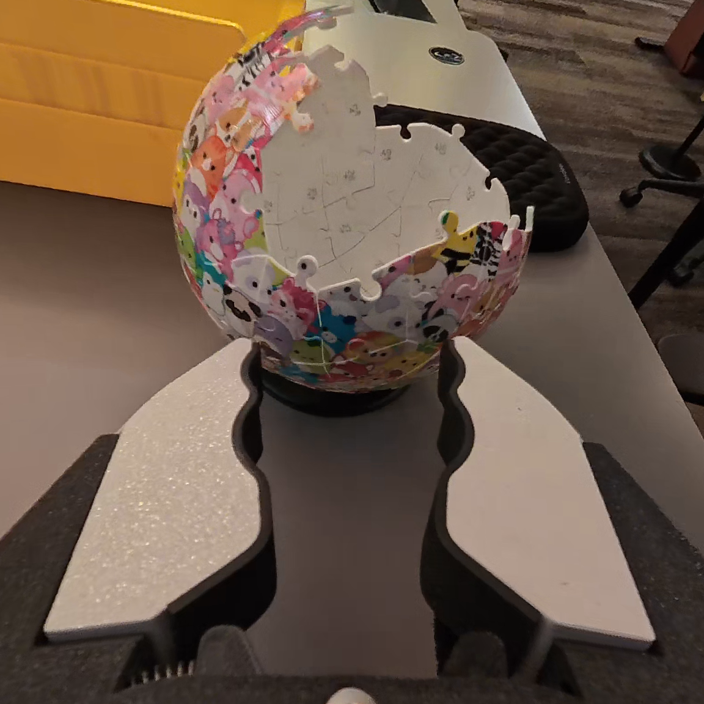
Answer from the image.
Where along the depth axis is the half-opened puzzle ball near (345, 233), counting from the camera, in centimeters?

approximately 13.7 centimeters

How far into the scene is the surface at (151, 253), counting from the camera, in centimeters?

approximately 25.8 centimeters

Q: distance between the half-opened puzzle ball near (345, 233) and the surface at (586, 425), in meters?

approximately 0.169 meters

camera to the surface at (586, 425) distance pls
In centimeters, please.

approximately 23.8 centimeters

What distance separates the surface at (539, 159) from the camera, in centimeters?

approximately 35.3 centimeters

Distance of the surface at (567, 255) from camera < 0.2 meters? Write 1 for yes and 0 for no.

0

